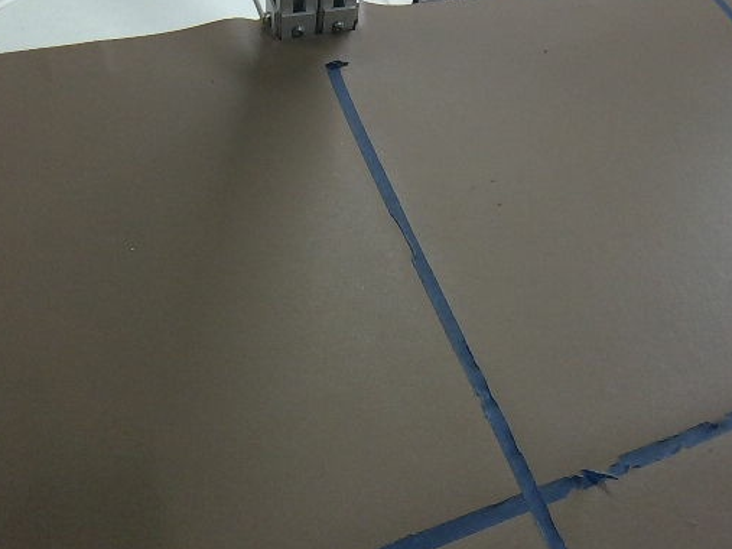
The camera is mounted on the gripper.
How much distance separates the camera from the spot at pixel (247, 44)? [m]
The spot at pixel (247, 44) appears at a camera distance of 0.52 metres.
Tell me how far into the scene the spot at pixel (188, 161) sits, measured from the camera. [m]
In this image, the depth of the spot at pixel (188, 161) is roughly 0.45 metres.
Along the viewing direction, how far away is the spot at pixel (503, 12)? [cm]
The camera is separated from the spot at pixel (503, 12) by 58 centimetres.
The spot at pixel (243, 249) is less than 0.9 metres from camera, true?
Yep.
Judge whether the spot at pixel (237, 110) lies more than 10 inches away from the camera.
Yep.
